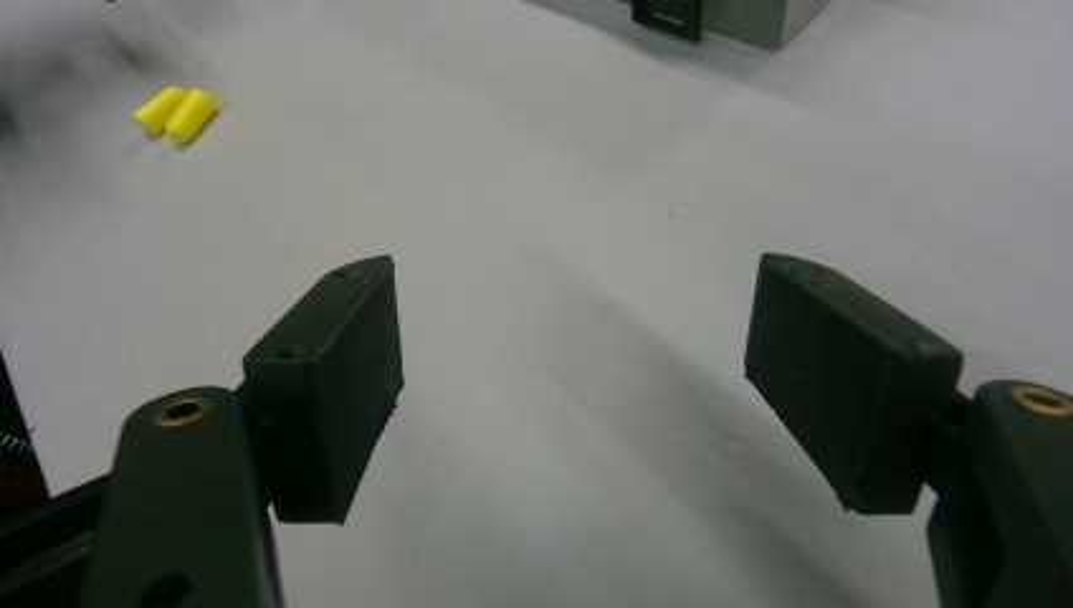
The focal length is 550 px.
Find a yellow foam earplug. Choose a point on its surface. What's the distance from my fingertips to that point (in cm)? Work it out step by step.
Where the fingertips would meet: at (579, 335), depth ≈ 11.2 cm
Yellow foam earplug: at (198, 107), depth ≈ 24.2 cm
Forward = object depth - fingertip depth = 24.2 - 11.2 = 13.0 cm
Right of the fingertips ≈ -15.8 cm
Down from the fingertips ≈ -9.3 cm
Total distance = √(forward² + right² + down²) = √(13.0² + (-15.8)² + (-9.3)²) = 22.5 cm
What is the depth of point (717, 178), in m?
0.159
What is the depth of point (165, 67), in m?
0.286
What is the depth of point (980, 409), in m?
0.065
